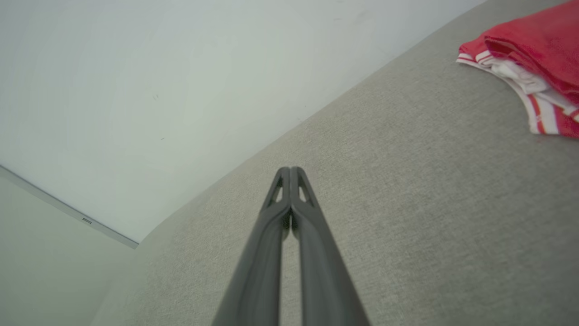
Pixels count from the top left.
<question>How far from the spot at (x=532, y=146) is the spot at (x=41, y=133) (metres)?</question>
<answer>1.171 m</answer>
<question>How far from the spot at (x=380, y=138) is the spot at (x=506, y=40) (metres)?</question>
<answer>0.134 m</answer>
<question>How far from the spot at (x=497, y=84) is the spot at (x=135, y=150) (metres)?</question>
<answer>0.896 m</answer>
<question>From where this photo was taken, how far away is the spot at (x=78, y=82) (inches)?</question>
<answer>24.2 in</answer>
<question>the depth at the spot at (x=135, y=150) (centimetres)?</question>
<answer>73.8 cm</answer>
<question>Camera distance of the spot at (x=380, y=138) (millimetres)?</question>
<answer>259 mm</answer>
